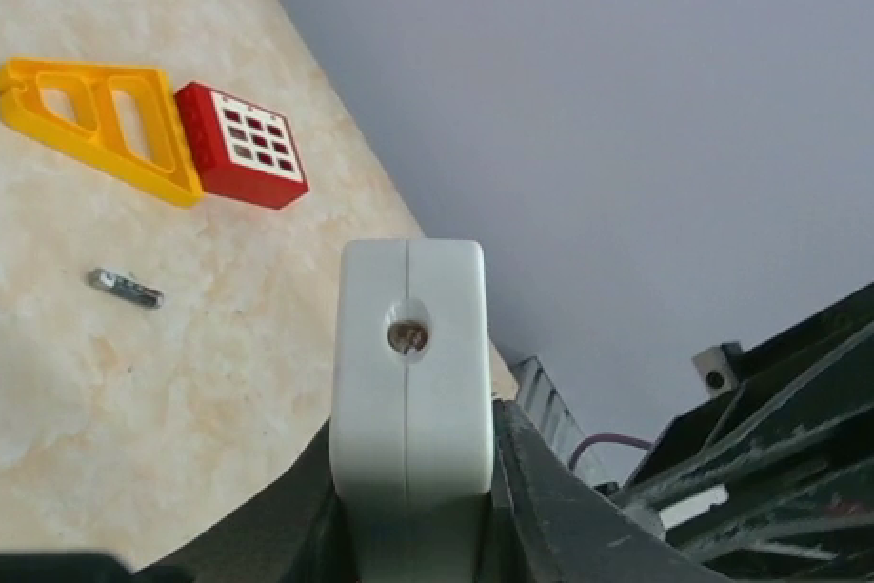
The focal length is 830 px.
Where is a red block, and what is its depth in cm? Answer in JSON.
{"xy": [240, 136], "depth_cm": 55.8}
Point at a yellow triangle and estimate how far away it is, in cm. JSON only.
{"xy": [88, 140], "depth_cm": 46.2}
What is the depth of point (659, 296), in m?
0.841
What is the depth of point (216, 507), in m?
0.451
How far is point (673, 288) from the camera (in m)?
0.833
